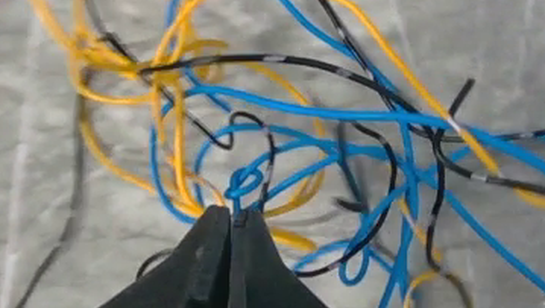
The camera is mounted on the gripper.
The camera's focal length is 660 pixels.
shallower of point x=378, y=223 and point x=41, y=219 ... point x=378, y=223
point x=28, y=302 camera distance ... 245 mm
depth to point x=381, y=184 ... 186 mm
distance from camera to point x=289, y=228 ... 199 mm
